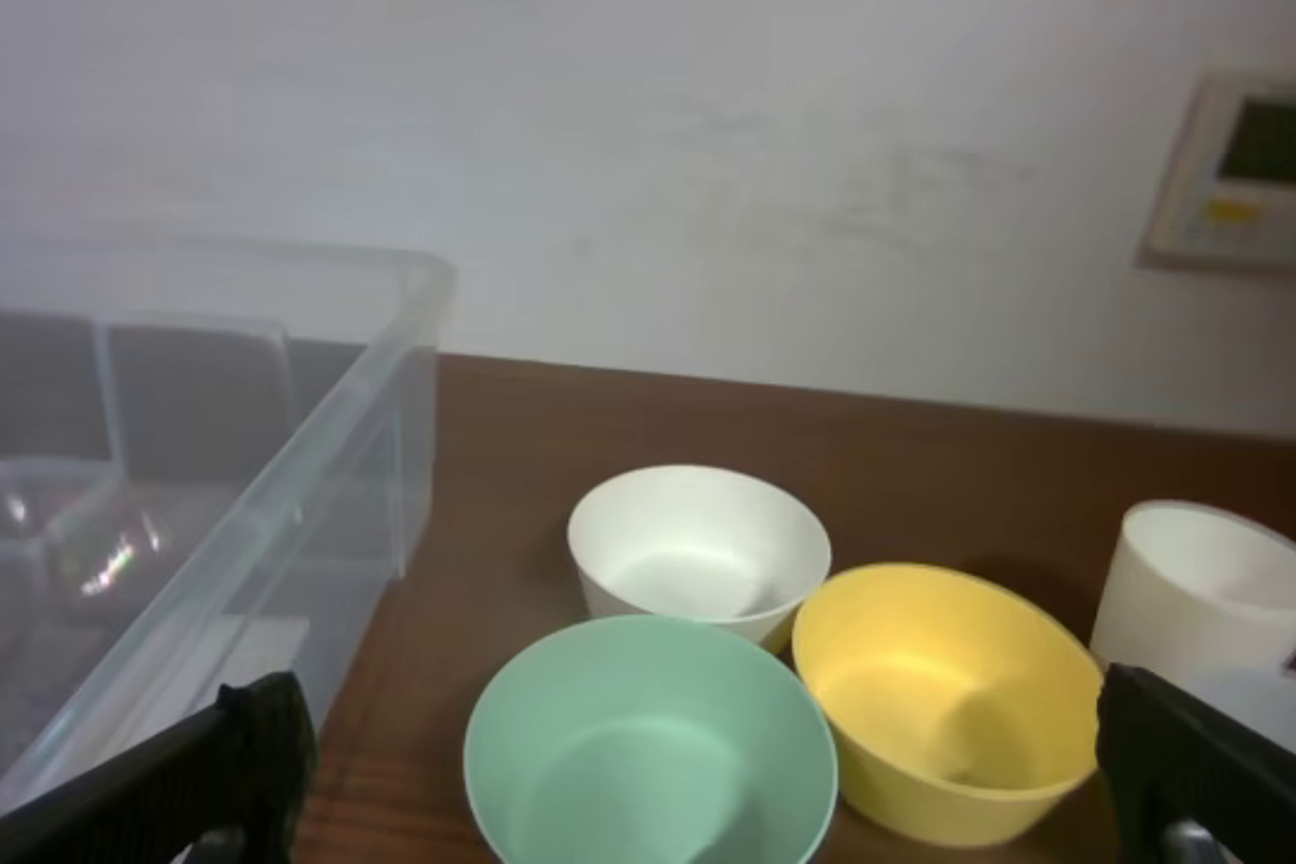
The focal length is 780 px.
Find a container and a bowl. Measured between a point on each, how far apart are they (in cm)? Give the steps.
Container: at (649, 742), depth ≈ 30.1 cm
Bowl: at (702, 548), depth ≈ 41.2 cm
Difference across the image ≈ 6.3 cm
Depth difference = 41.2 - 30.1 = 11.1 cm
Total distance = √(difference across the image² + depth difference²) = √(6.3² + 11.1²) = 12.8 cm
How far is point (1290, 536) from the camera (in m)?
0.495
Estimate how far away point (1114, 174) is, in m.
0.540
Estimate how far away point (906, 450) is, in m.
0.552
